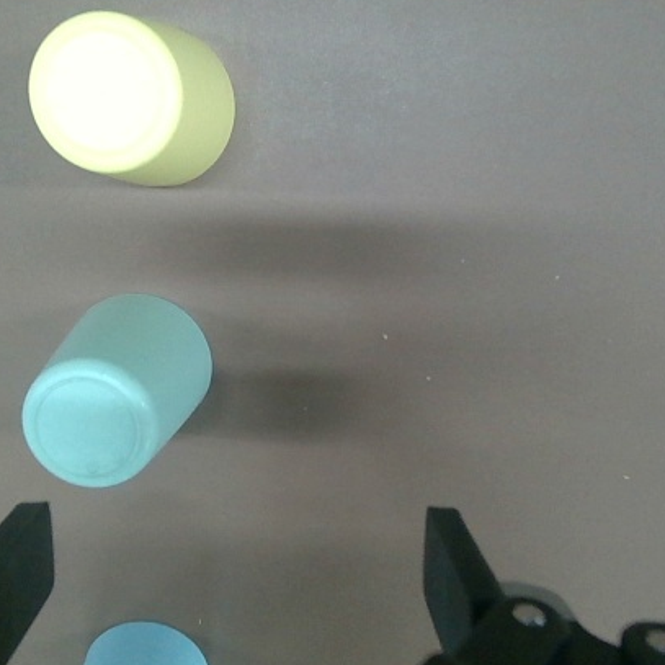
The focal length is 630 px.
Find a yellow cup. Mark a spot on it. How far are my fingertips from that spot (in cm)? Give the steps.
Where the fingertips would meet: pixel (245, 522), depth ≈ 16.4 cm
Yellow cup: pixel (131, 97), depth ≈ 22.4 cm
Ahead = object depth − fingertip depth = 22.4 − 16.4 = 6.0 cm
Right of the fingertips ≈ -4.4 cm
Down from the fingertips ≈ -12.9 cm
Total distance = √(ahead² + right² + down²) = √(6.0² + (-4.4)² + (-12.9)²) = 14.9 cm
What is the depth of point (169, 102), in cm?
22.5
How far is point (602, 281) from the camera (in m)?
0.32
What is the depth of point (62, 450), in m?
0.26
